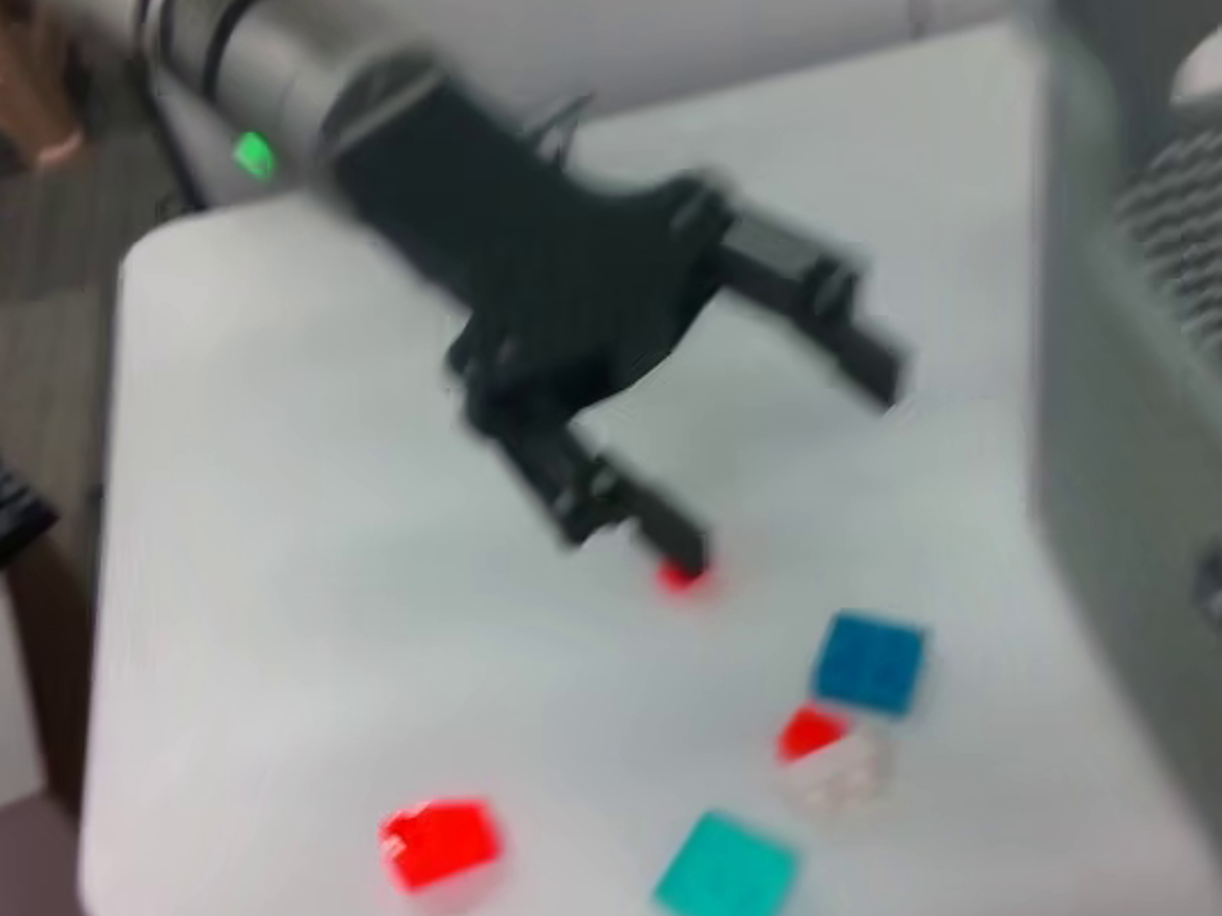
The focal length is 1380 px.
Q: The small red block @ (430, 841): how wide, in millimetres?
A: The span of the small red block @ (430, 841) from edge to edge is 22 mm.
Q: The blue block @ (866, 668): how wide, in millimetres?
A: The span of the blue block @ (866, 668) from edge to edge is 30 mm.
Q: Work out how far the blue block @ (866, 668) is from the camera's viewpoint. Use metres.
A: The blue block @ (866, 668) appears at a camera distance of 0.441 m.
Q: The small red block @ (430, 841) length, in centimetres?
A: Physically, the small red block @ (430, 841) is about 3.4 cm in length.
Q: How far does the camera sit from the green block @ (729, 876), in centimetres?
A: Measured from the camera, the green block @ (729, 876) is 39.7 cm away.
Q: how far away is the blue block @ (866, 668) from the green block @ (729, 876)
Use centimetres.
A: The actual distance between the green block @ (729, 876) and the blue block @ (866, 668) is close to 8.4 cm.
